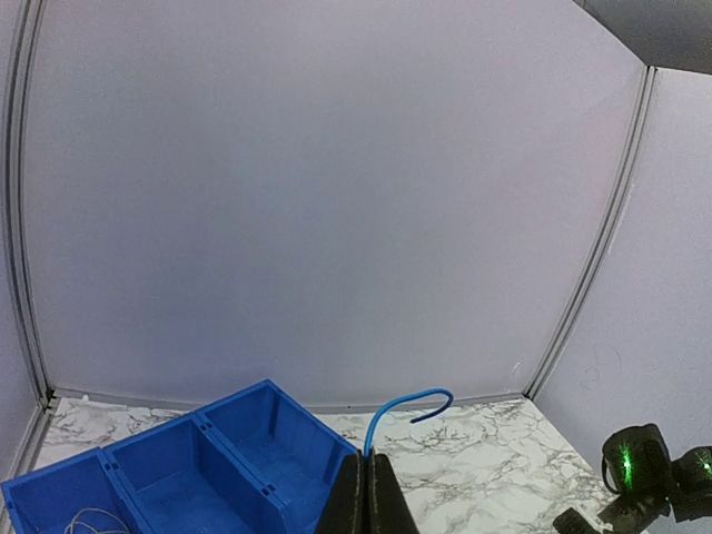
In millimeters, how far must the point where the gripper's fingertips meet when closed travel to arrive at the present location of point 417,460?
645

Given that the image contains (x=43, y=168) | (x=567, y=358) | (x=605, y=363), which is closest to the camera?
(x=43, y=168)

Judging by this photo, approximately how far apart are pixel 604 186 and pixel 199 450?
3.226 feet

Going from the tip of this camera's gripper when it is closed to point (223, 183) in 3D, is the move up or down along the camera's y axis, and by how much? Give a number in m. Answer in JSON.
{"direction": "up", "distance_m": 0.188}

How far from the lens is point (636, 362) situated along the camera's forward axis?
27.20 inches

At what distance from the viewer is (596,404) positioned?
775 millimetres

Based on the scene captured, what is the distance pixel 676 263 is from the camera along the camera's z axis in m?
0.622

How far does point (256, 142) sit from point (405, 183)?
24.8 cm

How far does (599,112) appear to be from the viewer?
2.175 ft

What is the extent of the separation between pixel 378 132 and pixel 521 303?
511 millimetres

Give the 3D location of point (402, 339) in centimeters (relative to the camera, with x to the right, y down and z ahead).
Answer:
(7.8, 13.0, 74.1)

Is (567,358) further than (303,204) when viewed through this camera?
Yes

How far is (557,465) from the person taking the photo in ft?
2.262

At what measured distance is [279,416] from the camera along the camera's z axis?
1.952 feet

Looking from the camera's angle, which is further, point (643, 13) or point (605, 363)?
point (643, 13)

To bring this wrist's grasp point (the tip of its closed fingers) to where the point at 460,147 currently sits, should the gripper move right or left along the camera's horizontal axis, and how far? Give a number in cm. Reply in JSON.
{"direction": "right", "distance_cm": 16.6}

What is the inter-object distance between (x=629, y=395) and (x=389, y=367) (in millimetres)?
575

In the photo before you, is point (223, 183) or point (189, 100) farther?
point (223, 183)

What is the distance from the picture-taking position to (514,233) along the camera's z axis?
28.31 inches

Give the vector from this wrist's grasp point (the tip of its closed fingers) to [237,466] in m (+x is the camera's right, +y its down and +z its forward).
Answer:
(-0.164, 0.197, 0.334)

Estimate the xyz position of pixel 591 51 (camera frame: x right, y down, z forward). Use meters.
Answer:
(0.481, -0.469, 0.594)

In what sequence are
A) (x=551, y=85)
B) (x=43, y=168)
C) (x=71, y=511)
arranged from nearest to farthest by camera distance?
(x=71, y=511) < (x=43, y=168) < (x=551, y=85)

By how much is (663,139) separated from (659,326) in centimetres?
43.4

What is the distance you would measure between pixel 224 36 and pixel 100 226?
33.6 centimetres

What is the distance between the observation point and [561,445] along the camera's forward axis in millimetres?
755

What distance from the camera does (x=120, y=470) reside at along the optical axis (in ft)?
1.166

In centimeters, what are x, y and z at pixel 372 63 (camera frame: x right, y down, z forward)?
(1.4, -31.6, 50.5)
